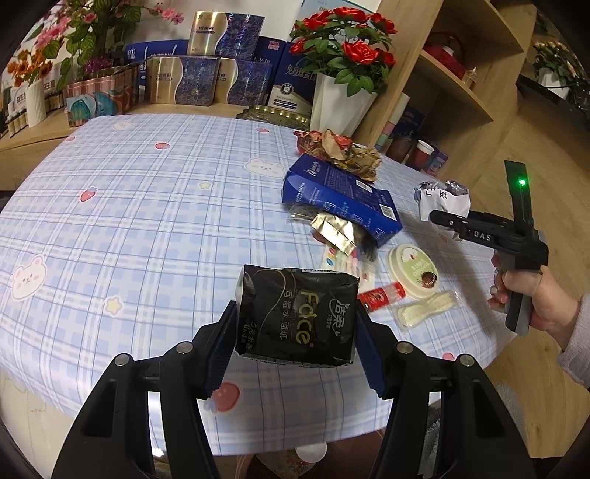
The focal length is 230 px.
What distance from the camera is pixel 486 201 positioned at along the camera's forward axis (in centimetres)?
63.8

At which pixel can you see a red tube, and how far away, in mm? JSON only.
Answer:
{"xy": [380, 297], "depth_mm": 226}

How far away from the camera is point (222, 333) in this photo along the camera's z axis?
0.08 metres

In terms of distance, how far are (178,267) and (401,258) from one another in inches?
10.28

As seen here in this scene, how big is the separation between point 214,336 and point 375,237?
0.717 ft

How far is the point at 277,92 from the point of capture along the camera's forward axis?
0.66 meters

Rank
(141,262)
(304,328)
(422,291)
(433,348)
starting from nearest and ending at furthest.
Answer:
(304,328), (141,262), (433,348), (422,291)

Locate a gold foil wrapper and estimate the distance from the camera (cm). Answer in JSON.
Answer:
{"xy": [334, 232], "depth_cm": 24.6}

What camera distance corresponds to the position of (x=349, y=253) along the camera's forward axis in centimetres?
24.9

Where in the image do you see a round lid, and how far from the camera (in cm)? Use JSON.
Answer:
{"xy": [415, 271], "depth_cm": 26.4}

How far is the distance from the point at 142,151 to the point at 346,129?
510 mm

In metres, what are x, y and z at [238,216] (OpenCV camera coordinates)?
(-0.064, -0.034, 0.260)

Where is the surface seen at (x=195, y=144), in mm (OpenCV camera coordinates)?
(-172, -176, 344)

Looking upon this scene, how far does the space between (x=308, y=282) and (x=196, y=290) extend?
0.12m

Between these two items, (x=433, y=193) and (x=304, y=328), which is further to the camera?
(x=433, y=193)

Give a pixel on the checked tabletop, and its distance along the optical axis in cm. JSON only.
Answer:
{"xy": [148, 206], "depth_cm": 22.5}

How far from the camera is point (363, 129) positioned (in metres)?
0.59

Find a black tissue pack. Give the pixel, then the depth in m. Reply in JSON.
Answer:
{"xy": [297, 313], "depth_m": 0.106}

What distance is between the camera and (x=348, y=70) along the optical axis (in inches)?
15.33

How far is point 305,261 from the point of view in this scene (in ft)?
0.80

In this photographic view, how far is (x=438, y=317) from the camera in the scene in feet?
0.81

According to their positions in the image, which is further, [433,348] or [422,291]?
[422,291]

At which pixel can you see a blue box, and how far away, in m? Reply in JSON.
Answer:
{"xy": [343, 203], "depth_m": 0.242}
